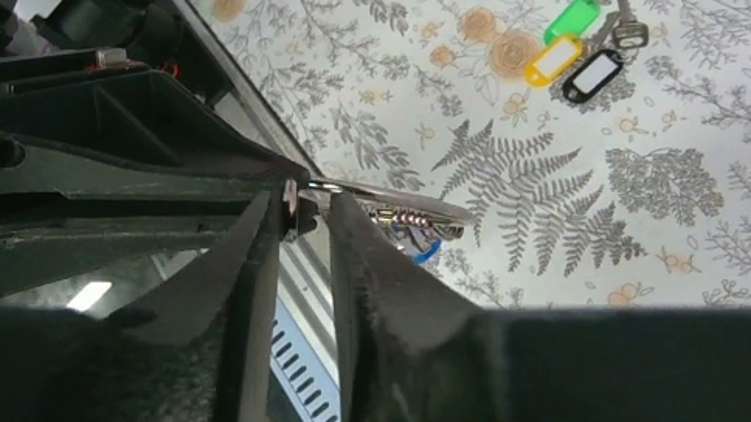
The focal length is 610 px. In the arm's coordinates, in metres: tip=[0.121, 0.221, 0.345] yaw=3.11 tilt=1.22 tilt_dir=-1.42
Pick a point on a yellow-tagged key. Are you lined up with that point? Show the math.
Yellow-tagged key: at (562, 51)
Where the gripper would land if lowered vertically: (521, 274)
Gap right in the image ≈ 0.047 m
Gap up in the image ≈ 0.162 m
Image right, in the arm's axes = (cos(yaw), sin(yaw)) = (cos(3.11), sin(3.11)) = (-1.000, 0.032)
Image up, in the arm's axes = (-sin(yaw), cos(yaw)) = (-0.032, -1.000)
Move = gap right × image right + gap up × image up = 0.047 × (-1.000, 0.032) + 0.162 × (-0.032, -1.000) = (-0.052, -0.160) m
New position = tip + move = (0.121, 0.221) + (-0.052, -0.160) = (0.069, 0.061) m
Length of the move = √((-0.052)² + (-0.160)²) = 0.168 m
Lined up (within 0.02 m)? 0.168 ≥ 0.02, so no
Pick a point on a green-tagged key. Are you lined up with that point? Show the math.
Green-tagged key: at (579, 13)
Where the gripper would land if lowered vertically: (521, 274)
Gap right in the image ≈ 0.063 m
Gap up in the image ≈ 0.191 m
Image right, in the arm's axes = (cos(yaw), sin(yaw)) = (cos(3.11), sin(3.11)) = (-1.000, 0.032)
Image up, in the arm's axes = (-sin(yaw), cos(yaw)) = (-0.032, -1.000)
Move = gap right × image right + gap up × image up = 0.063 × (-1.000, 0.032) + 0.191 × (-0.032, -1.000) = (-0.069, -0.189) m
New position = tip + move = (0.121, 0.221) + (-0.069, -0.189) = (0.052, 0.032) m
Length of the move = √((-0.069)² + (-0.189)²) = 0.201 m
Lined up (within 0.02 m)? 0.201 ≥ 0.02, so no
